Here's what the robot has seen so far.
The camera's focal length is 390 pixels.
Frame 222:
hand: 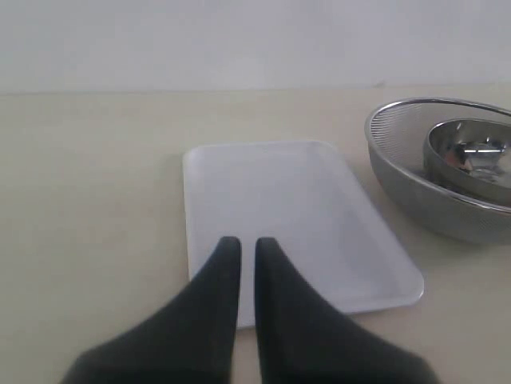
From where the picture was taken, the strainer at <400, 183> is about 355 millimeters away.
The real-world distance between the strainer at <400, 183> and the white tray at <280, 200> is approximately 128 millimeters.
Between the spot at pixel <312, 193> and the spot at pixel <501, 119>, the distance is 239 millimeters.
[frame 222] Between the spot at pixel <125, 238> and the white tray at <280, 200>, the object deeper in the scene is the white tray at <280, 200>.
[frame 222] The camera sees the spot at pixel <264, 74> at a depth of 677 millimeters.
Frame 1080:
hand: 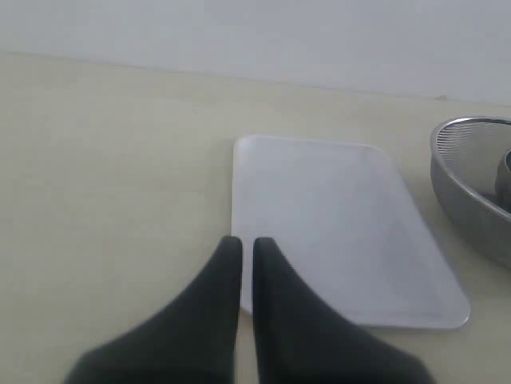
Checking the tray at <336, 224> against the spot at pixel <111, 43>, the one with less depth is the tray at <336, 224>.
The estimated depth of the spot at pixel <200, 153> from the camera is 468 millimeters.
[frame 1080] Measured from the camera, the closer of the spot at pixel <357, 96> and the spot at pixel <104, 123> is the spot at pixel <104, 123>.
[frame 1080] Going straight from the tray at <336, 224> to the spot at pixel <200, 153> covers 181 millimeters.
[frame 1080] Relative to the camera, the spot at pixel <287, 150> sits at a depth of 497 millimeters.
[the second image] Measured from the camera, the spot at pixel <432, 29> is 620 millimeters away.
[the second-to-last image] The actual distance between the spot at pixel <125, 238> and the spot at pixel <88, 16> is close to 374 millimeters.
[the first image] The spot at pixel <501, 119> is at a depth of 461 millimeters.
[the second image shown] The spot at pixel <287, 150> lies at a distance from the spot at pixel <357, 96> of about 249 millimeters.
